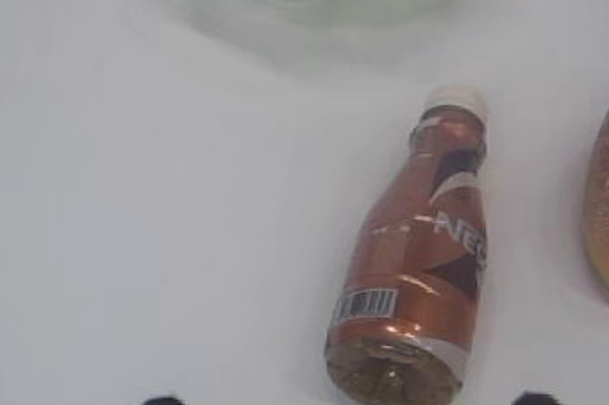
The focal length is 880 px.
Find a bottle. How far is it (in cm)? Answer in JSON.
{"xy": [413, 281], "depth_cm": 34.4}
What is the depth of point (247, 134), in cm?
46.8
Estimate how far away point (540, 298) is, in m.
0.410
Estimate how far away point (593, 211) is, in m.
0.401
